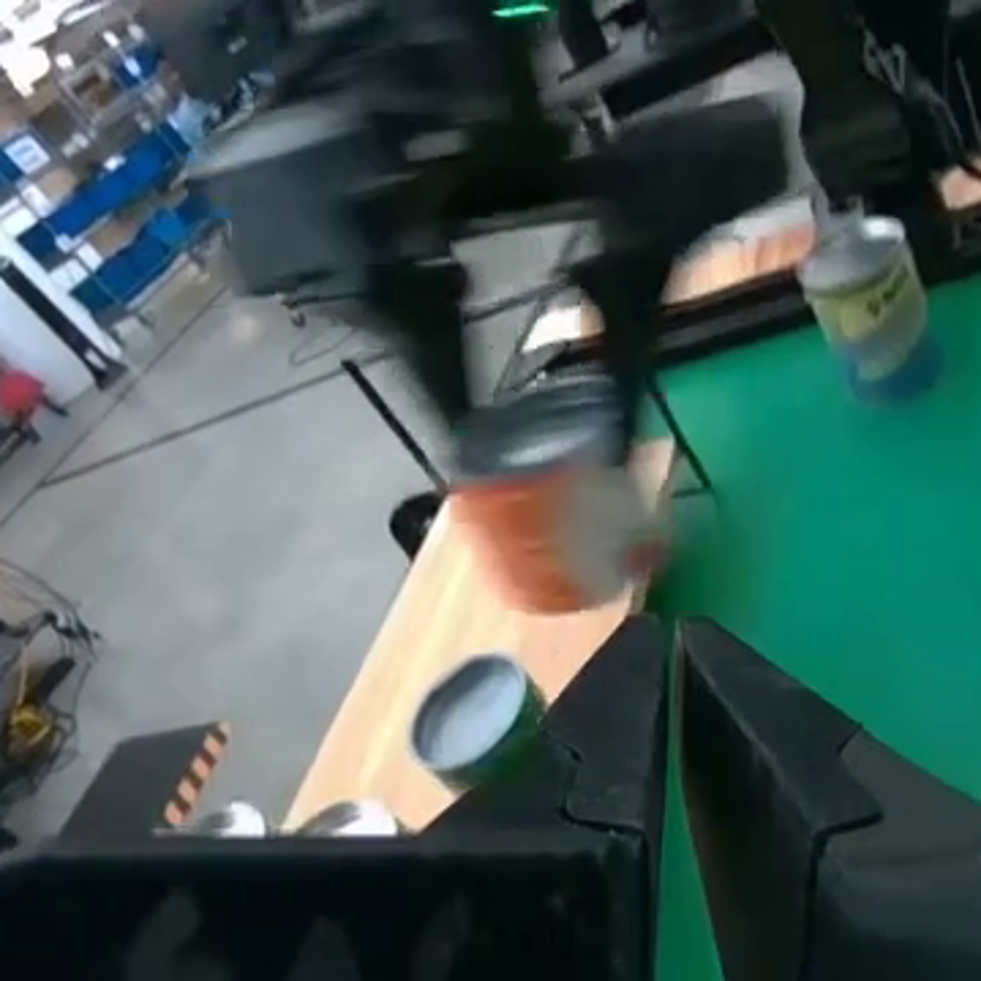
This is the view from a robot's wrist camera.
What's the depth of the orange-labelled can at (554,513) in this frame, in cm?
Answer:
From the viewpoint of this photo, the orange-labelled can at (554,513) is 28.0 cm away.
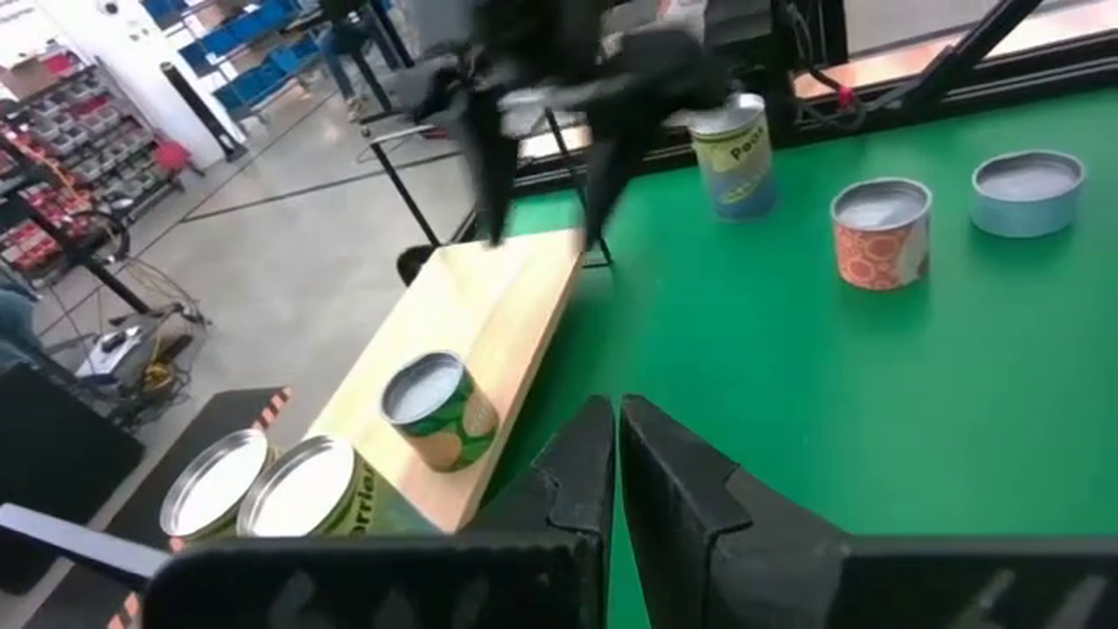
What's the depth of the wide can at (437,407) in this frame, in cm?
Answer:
From the viewpoint of this photo, the wide can at (437,407) is 35.1 cm away.
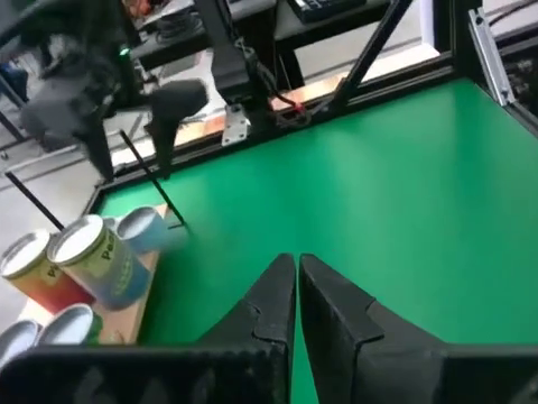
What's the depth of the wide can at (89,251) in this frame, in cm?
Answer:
From the viewpoint of this photo, the wide can at (89,251) is 37.2 cm away.
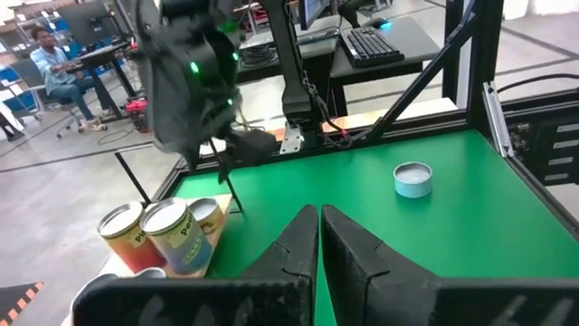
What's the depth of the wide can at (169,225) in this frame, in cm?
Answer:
From the viewpoint of this photo, the wide can at (169,225) is 38.7 cm away.
